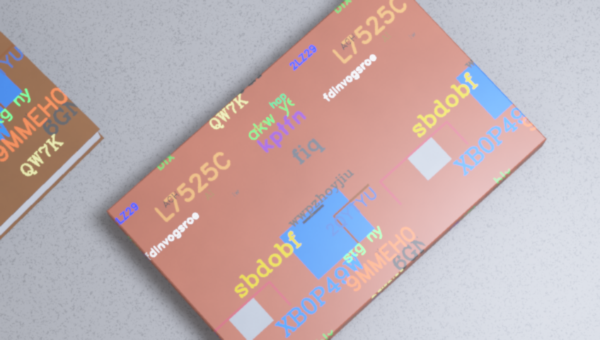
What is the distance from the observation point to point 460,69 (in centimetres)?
125.4

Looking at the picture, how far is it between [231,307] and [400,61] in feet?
0.616

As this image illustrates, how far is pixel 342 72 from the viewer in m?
1.253

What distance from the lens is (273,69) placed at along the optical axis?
1254 mm

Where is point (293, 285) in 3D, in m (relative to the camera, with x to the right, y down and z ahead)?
(-0.004, 0.071, 1.229)

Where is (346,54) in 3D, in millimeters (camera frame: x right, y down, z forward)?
(29, -73, 1256)

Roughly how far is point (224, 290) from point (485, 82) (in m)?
0.209

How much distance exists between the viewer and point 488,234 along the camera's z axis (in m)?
1.260

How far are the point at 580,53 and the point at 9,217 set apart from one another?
37.8 centimetres

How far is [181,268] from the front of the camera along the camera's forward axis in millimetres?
1231

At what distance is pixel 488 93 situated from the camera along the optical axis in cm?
125.1

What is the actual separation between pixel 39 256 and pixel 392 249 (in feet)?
0.730

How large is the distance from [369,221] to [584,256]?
0.459ft

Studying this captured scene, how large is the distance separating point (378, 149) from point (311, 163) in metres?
0.043

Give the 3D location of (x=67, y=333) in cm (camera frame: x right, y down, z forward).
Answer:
(-14.6, 10.2, 124.9)

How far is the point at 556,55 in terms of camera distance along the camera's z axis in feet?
4.205

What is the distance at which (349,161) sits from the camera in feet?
4.078

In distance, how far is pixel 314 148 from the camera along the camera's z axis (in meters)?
1.245
